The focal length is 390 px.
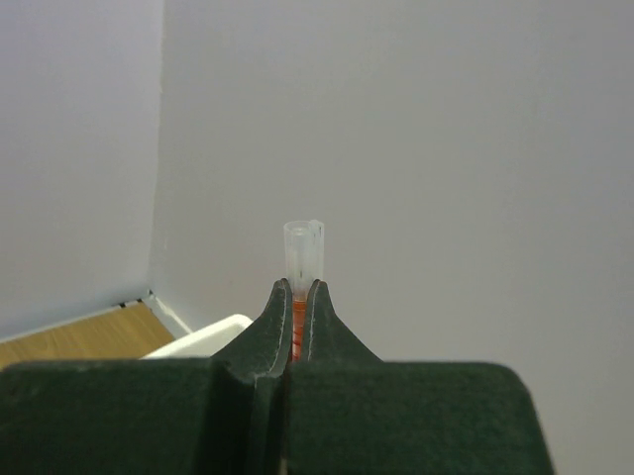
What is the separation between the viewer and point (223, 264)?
55.7 centimetres

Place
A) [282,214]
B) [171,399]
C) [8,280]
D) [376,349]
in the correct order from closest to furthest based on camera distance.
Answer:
[171,399]
[376,349]
[282,214]
[8,280]

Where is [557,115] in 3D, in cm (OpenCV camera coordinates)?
(16.5, -8.6, 26.7)

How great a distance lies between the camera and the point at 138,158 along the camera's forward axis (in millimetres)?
601

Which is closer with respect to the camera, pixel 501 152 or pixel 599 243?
pixel 599 243

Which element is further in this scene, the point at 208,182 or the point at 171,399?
the point at 208,182

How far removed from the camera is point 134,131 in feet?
1.90

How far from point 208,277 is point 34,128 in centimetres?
29.5

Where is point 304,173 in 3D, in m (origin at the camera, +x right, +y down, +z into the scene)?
(-0.017, -0.072, 0.428)

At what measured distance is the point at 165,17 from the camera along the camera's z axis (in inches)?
21.23

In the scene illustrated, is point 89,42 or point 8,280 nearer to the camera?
point 89,42

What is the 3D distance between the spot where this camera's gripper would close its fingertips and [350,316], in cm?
27.8

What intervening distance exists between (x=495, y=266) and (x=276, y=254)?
25.6 cm

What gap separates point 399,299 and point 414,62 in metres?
0.21

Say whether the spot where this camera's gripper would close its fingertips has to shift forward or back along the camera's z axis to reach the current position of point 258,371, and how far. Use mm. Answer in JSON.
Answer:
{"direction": "back", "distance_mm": 80}

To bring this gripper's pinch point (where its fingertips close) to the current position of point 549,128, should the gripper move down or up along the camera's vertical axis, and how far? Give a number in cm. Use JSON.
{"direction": "up", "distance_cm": 9.8}

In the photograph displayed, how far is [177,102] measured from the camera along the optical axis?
56.3cm

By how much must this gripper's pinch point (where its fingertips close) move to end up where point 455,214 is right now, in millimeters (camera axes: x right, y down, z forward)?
(120, -41, 177)

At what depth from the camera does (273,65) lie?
428mm

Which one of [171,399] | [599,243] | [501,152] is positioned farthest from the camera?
[501,152]

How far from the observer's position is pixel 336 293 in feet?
1.40

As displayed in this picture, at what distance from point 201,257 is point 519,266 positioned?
17.50 inches

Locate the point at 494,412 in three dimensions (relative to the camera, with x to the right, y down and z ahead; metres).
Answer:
(0.014, 0.014, 0.031)

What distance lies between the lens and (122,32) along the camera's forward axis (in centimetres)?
50.8

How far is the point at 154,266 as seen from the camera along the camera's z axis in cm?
70.1

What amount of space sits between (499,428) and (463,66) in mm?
325

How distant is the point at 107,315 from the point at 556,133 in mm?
641
